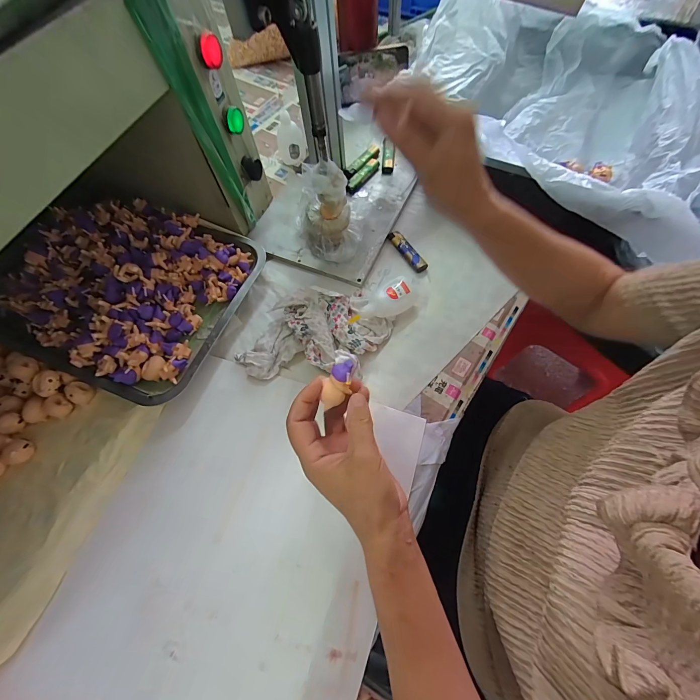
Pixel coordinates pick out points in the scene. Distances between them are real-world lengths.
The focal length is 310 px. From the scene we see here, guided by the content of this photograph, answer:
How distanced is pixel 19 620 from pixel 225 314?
350 millimetres

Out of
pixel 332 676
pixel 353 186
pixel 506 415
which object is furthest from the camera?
pixel 353 186

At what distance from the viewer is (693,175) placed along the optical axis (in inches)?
14.24

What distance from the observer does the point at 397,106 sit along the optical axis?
9.62 inches

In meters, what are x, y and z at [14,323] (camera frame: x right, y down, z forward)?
(-0.437, -0.035, 0.408)

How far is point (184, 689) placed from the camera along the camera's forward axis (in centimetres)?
26.6

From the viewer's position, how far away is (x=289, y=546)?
0.312m

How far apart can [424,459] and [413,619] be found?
0.470 feet

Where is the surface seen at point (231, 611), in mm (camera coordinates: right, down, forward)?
(-110, 242, 290)

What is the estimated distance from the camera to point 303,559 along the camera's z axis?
1.007 feet

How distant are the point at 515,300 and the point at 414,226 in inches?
7.23

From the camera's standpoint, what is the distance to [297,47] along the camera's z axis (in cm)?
27.3

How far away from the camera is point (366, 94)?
0.613m

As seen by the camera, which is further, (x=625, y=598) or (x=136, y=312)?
(x=136, y=312)

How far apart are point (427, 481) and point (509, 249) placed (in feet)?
0.841

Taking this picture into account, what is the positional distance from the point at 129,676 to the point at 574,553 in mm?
380

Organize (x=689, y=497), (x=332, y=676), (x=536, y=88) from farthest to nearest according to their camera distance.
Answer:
(x=536, y=88), (x=332, y=676), (x=689, y=497)

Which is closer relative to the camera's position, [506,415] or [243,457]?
[243,457]

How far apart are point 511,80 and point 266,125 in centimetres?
46.1

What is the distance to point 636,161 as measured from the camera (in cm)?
43.3

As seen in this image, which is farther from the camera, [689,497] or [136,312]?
[136,312]

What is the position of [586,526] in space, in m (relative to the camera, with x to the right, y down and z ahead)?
(0.175, 0.131, 0.232)

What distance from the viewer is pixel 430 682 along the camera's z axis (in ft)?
0.743
